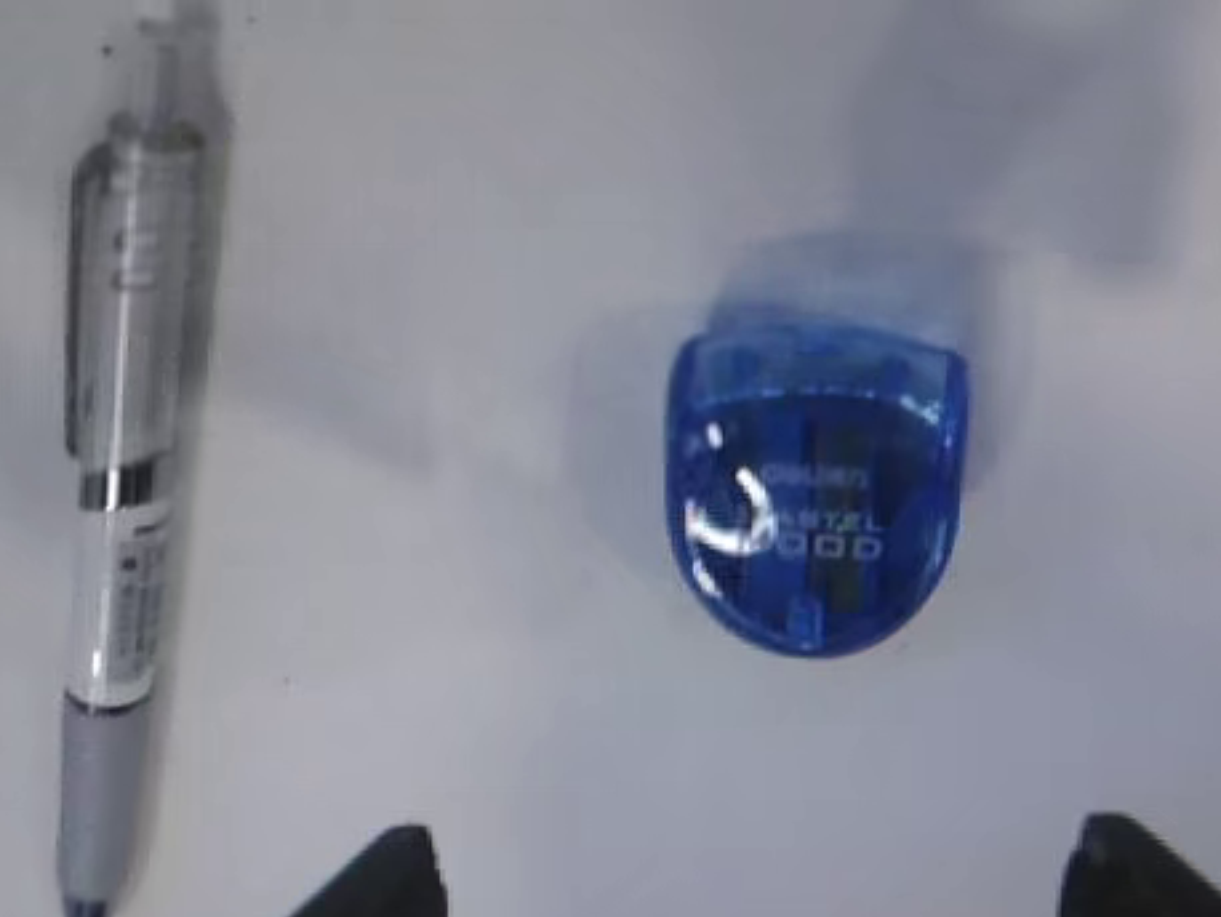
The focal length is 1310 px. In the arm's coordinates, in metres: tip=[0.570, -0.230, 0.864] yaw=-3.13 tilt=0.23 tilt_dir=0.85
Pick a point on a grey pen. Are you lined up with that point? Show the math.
Grey pen: pixel (126, 502)
Going straight down, the gripper lands at: (795, 577)
Gap right in the image ~ -0.092 m
Gap up in the image ~ -0.003 m
Image right, in the arm's axes = (cos(yaw), sin(yaw)) = (cos(-3.13), sin(-3.13)) = (-1.000, -0.012)
Image up, in the arm's axes = (-sin(yaw), cos(yaw)) = (0.012, -1.000)
Move = gap right * image right + gap up * image up = -0.092 * (-1.000, -0.012) + (-0.003) * (0.012, -1.000) = (0.092, 0.004) m
Goal = tip + move = (0.570, -0.230) + (0.092, 0.004) = (0.662, -0.226) m
Distance to move = sqrt(0.092**2 + 0.004**2) = 0.092 m
Lined up (within 0.02 m)? 0.092 >= 0.02, so no
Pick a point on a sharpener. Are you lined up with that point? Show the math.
Sharpener: pixel (819, 523)
Going straight down, the gripper lands at: (795, 577)
Gap right in the image ~ 0.002 m
Gap up in the image ~ 0.007 m
Image right, in the arm's axes = (cos(yaw), sin(yaw)) = (cos(-3.13), sin(-3.13)) = (-1.000, -0.012)
Image up, in the arm's axes = (-sin(yaw), cos(yaw)) = (0.012, -1.000)
Move = gap right * image right + gap up * image up = 0.002 * (-1.000, -0.012) + 0.007 * (0.012, -1.000) = (-0.002, -0.007) m
Goal = tip + move = (0.570, -0.230) + (-0.002, -0.007) = (0.568, -0.237) m
Distance to move = sqrt((-0.002)**2 + (-0.007)**2) = 0.007 m
Lined up (within 0.02 m)? 0.007 < 0.02, so yes
